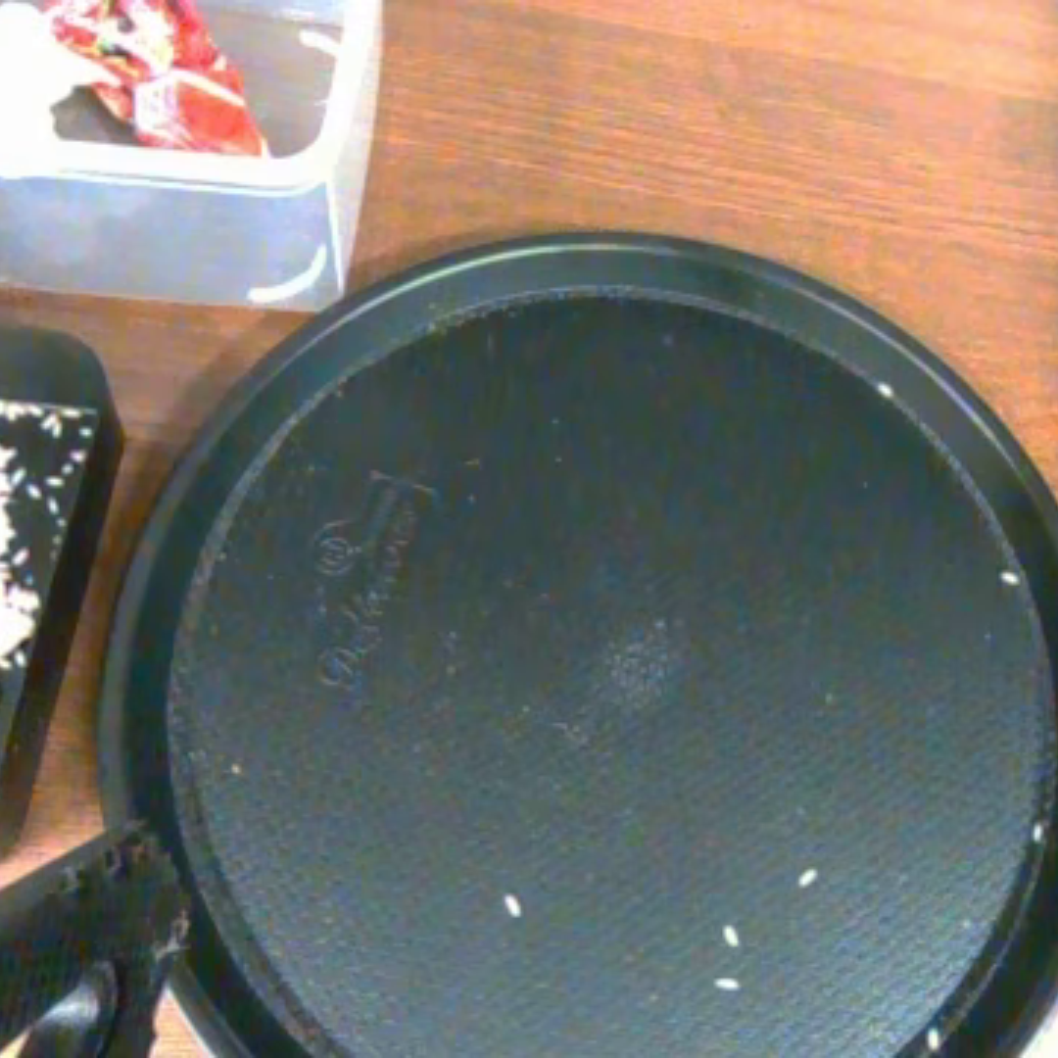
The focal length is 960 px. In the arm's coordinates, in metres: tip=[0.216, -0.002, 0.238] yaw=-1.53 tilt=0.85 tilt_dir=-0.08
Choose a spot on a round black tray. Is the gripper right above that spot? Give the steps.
Round black tray: pixel (618, 648)
Where the gripper would land: (536, 899)
Offset right in the picture ≈ 0.026 m
Offset up in the picture ≈ 0.088 m
Picture right, in the arm's axes = (cos(yaw), sin(yaw)) = (cos(-1.53), sin(-1.53)) = (0.041, -0.999)
Picture up, in the arm's axes = (-sin(yaw), cos(yaw)) = (0.999, 0.041)
Move = offset right × picture right + offset up × picture up = 0.026 × (0.041, -0.999) + 0.088 × (0.999, 0.041) = (0.089, -0.022) m
New position = tip + move = (0.216, -0.002) + (0.089, -0.022) = (0.305, -0.024) m
Length of the move = √(0.089² + (-0.022)²) = 0.092 m
Lined up (within 0.02 m)? 0.092 ≥ 0.02, so no
